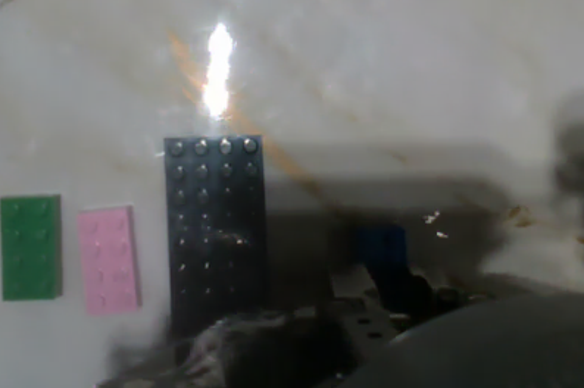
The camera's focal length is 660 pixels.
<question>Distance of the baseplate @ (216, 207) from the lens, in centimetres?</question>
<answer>21.7</answer>
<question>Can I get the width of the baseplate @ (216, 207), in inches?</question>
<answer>1.2</answer>
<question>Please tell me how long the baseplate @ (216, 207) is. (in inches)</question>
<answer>2.3</answer>
